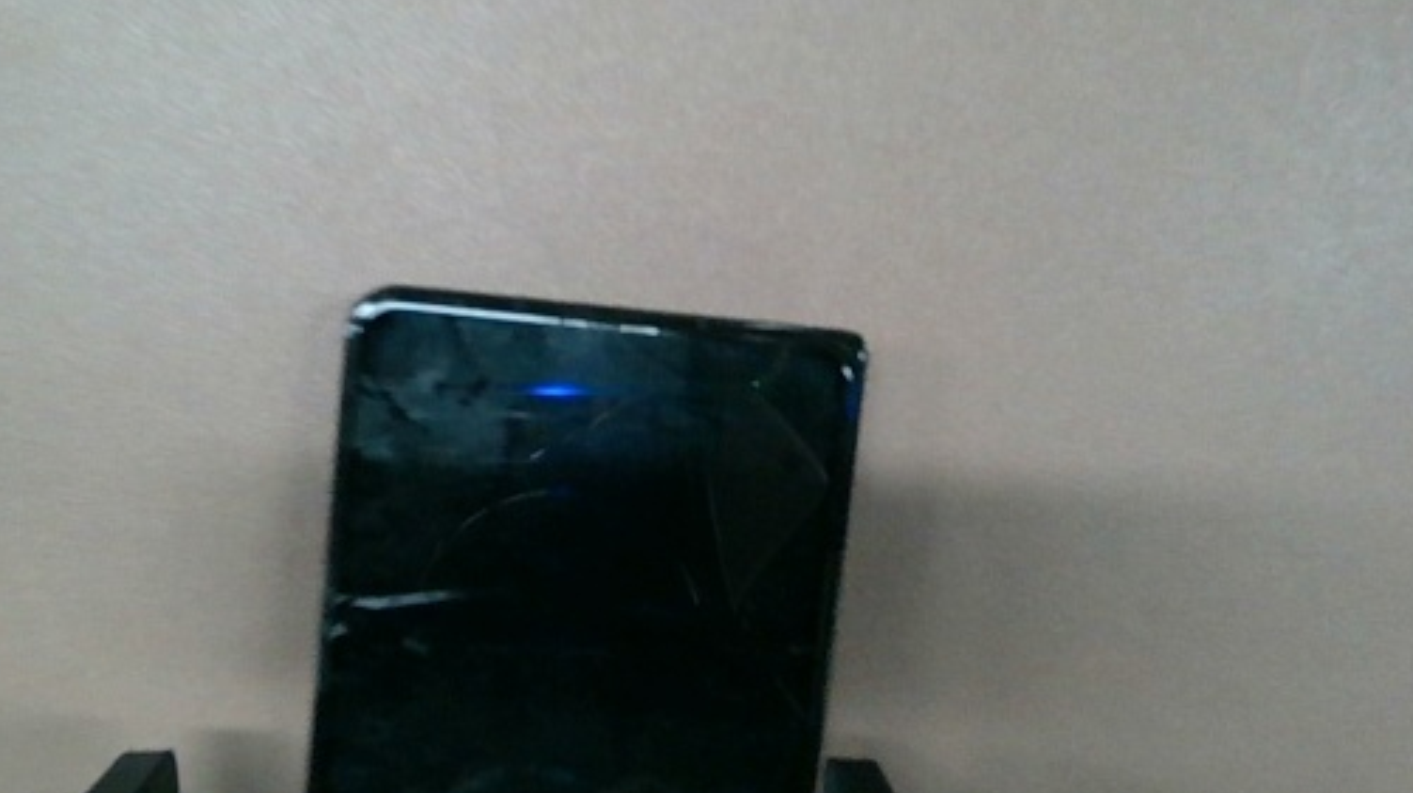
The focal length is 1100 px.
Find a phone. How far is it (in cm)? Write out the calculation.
Location: (590, 503)
Opposite edges: (319, 671), (822, 717)
Apparent size = sqrt((822 - 319)^2 + (717 - 671)^2) = 505 px
True size ≈ 6.5 cm
Distance = focal length * true size / apparent size = 1100 * 6.5 / 505 = 14.2 cm
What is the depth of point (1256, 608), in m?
0.16
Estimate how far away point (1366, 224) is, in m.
0.16
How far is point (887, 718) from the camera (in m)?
0.16
